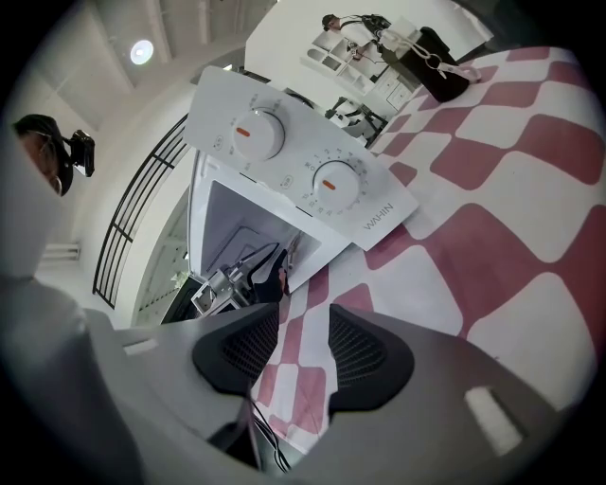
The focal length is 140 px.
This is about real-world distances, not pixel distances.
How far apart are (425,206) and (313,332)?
8.40 inches

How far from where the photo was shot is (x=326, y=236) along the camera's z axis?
0.189 m

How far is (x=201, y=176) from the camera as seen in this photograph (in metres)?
0.150

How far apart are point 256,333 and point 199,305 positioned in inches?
9.25

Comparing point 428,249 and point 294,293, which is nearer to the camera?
point 428,249

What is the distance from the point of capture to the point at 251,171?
115 millimetres

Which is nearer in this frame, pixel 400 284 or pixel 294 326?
pixel 400 284

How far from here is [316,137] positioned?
93 mm

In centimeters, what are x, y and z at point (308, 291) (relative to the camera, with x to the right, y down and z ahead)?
(1.2, 10.3, 26.7)

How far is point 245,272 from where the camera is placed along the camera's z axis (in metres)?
0.241

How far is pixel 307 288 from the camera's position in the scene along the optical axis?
0.275 meters

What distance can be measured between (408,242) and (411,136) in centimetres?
21.5

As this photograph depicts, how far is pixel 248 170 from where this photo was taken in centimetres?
11.4

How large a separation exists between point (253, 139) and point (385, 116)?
2.816 m

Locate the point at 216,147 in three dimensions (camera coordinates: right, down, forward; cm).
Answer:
(-7.5, -8.0, 10.2)

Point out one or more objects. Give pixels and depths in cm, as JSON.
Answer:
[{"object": "control panel", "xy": [294, 160], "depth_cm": 10.6}]

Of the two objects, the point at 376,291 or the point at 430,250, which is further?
the point at 376,291

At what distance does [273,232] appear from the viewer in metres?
0.512
